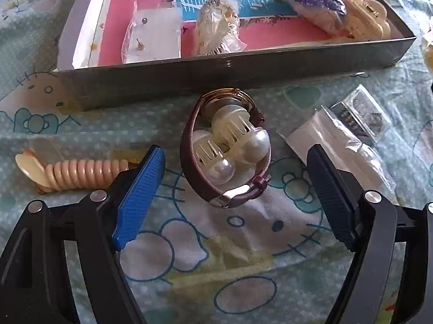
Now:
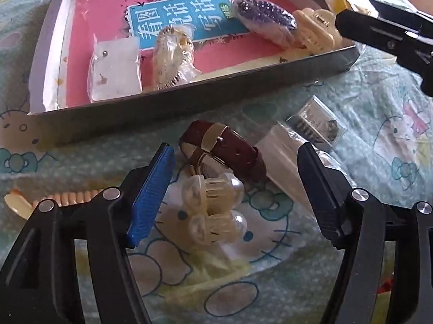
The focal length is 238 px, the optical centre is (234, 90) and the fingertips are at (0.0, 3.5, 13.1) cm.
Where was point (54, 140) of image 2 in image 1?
[79, 103]
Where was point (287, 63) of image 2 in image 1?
[336, 46]
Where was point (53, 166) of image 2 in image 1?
[74, 130]
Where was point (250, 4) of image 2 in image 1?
out of view
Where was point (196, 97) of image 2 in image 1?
[238, 72]
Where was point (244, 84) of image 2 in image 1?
[289, 64]
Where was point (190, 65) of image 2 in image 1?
[235, 37]
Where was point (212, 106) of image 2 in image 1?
[254, 84]
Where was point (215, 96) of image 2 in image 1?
[258, 74]
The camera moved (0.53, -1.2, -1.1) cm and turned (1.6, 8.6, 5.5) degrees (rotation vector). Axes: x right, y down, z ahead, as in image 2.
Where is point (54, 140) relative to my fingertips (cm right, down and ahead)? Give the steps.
Match in image 1: (79, 103)
Lens distortion: too large to triangulate
Depth by eye: about 12.7 cm
Right of the camera: about -12.5 cm
Down from the camera: about 3.5 cm
Offset = (right, down, depth) - fingertips = (-12.5, 3.5, 12.7) - (0.0, 3.5, 13.1) = (-12.5, 0.0, -0.4) cm
If I closed now, would that point be between the fingertips? no
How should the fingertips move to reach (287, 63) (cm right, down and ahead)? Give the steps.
Match in image 1: (336, 46)
Lens distortion: too large to triangulate
Depth by eye: about 17.3 cm
Right of the camera: about 4.0 cm
Down from the camera: about -2.0 cm
Offset = (right, down, depth) - fingertips = (4.0, -2.0, 17.3) - (0.0, 3.5, 13.1) = (4.0, -5.5, 4.2) cm
If I closed now, would that point be between the fingertips? no
